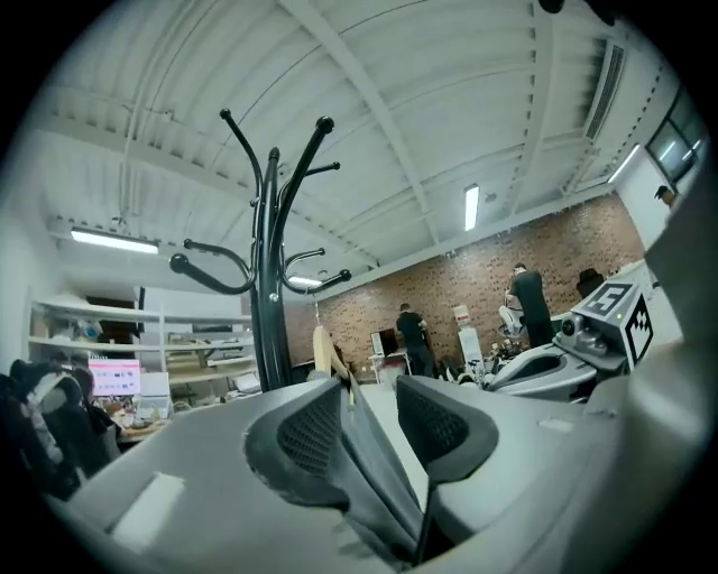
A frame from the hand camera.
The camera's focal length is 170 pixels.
Judging from the image, how far is pixel <373, 147> from pixel <380, 271>? I need it in metres.
2.67
i need the depth for pixel <441, 304>
I need it in metres.
3.10
Give the depth of pixel <479, 327> relative to the camera. I need it in metres.
2.70
Need the closer of pixel <444, 366> and pixel <380, 271> to the camera.
pixel <444, 366>
Let me know the depth of pixel <235, 370>. I need it in metres.
1.87
Tell me how far into the scene pixel <373, 147> sits, measured from the camera. I need it in metres.
1.31
